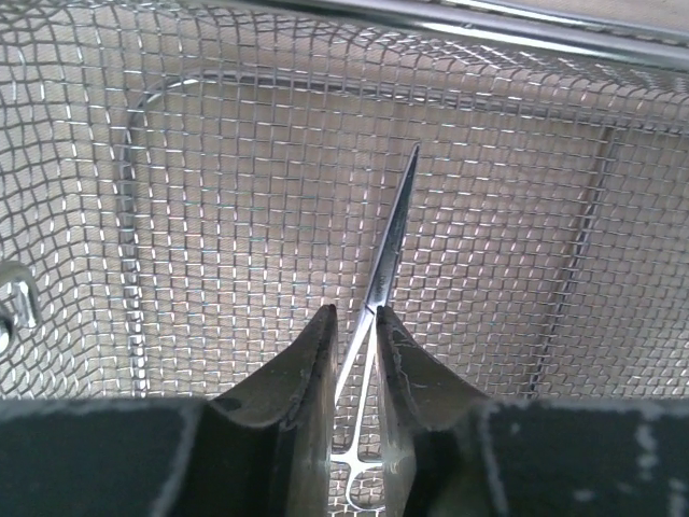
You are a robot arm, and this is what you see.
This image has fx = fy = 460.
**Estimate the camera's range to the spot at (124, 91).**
13.0 centimeters

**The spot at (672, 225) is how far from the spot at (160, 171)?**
18.2 centimeters

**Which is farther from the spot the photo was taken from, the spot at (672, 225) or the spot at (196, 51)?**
the spot at (672, 225)

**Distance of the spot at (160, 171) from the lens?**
14.2 centimeters

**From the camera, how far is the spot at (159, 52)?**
12.7 centimeters

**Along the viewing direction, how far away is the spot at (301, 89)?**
13.6 centimeters

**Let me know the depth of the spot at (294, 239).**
15.5 centimeters

